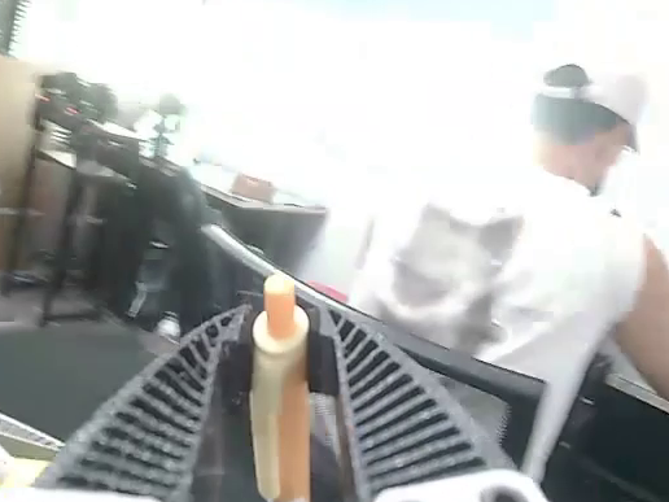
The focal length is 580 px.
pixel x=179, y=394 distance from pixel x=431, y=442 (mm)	42
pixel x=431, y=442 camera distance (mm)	91
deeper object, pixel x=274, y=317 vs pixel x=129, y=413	pixel x=274, y=317
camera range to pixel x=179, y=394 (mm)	100
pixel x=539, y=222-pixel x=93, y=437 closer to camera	pixel x=93, y=437
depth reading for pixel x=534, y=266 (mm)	748
